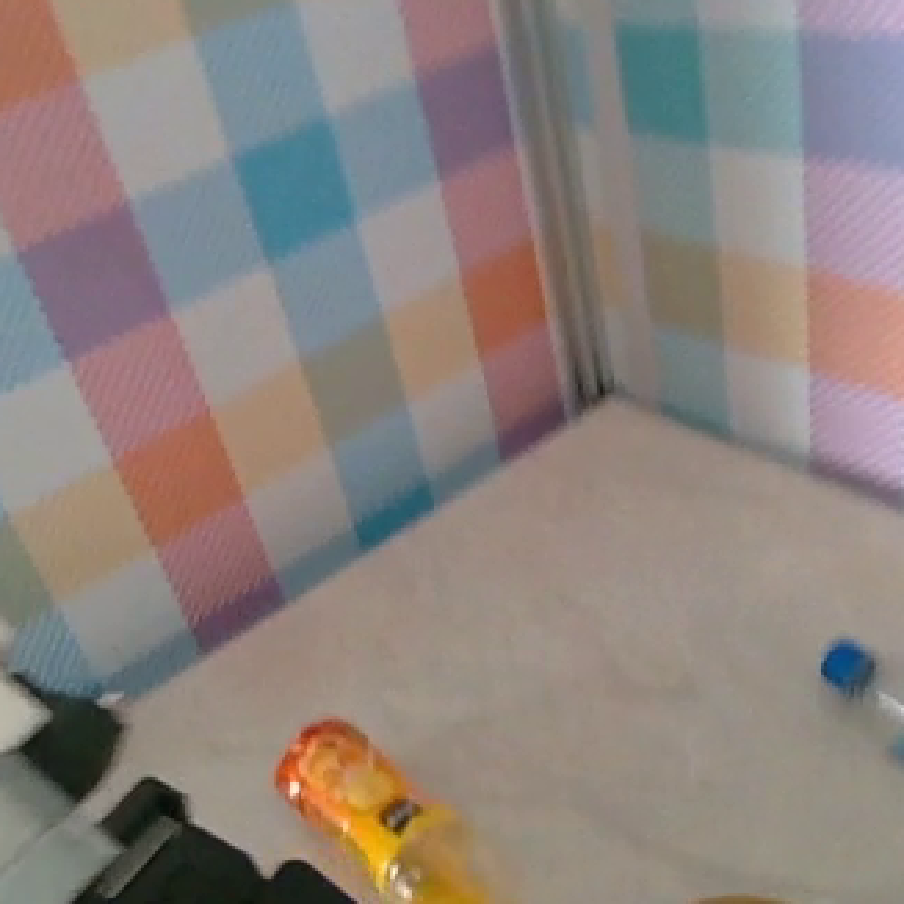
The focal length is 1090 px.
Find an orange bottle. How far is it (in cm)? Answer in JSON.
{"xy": [418, 852], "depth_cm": 60.5}
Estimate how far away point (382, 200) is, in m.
0.894
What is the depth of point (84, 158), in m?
0.742
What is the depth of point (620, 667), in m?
0.759
